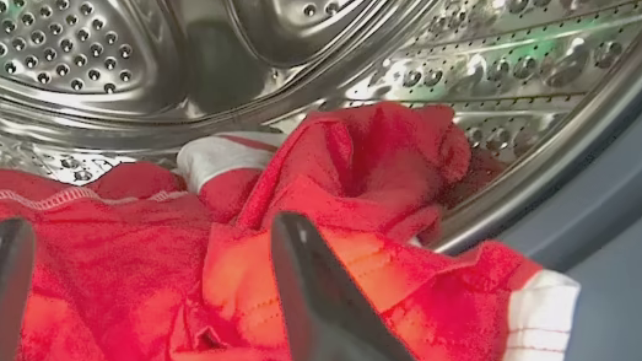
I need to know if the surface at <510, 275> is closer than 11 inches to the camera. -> Yes
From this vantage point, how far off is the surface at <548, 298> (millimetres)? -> About 154 millimetres
